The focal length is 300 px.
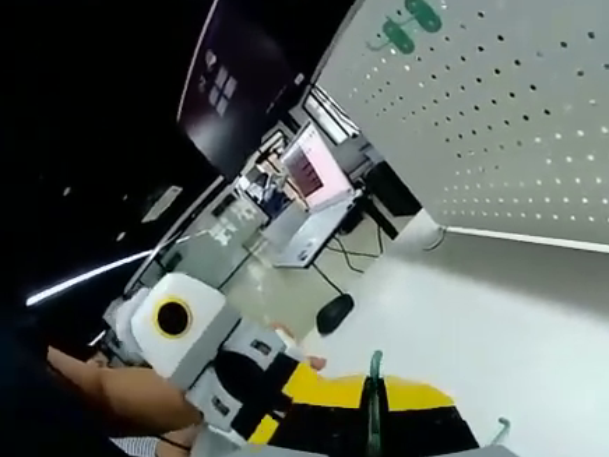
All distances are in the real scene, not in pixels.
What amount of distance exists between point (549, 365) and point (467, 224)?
29.5cm

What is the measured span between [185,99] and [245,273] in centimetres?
476.7

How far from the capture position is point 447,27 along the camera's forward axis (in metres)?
0.198

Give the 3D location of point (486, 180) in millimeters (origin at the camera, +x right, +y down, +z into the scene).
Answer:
(228, -63, 319)

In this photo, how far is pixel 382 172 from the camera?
2.545 m

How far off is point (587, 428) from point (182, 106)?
123.4 cm

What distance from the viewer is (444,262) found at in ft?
1.488

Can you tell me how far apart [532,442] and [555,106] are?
0.290 metres

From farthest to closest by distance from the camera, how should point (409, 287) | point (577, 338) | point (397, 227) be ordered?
point (397, 227)
point (409, 287)
point (577, 338)

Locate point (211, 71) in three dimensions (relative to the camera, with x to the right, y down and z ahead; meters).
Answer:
(-0.289, -0.442, 0.738)

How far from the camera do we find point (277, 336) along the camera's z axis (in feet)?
0.581

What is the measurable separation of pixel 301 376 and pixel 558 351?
0.244 metres

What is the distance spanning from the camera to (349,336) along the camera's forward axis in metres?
0.511

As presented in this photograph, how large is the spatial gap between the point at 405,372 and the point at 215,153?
92.1cm

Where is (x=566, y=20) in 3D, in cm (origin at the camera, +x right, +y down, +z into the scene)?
(16.4, -15.0, 10.1)

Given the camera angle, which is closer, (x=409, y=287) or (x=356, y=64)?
(x=356, y=64)

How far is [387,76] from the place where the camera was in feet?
1.075

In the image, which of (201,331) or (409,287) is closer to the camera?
(201,331)

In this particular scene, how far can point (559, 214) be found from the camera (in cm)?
23.9

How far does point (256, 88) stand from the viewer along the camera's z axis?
68.4 cm

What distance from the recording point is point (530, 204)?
0.275m

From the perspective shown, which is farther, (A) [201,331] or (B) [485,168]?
(B) [485,168]

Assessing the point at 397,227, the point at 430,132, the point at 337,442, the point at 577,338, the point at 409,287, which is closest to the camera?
the point at 337,442
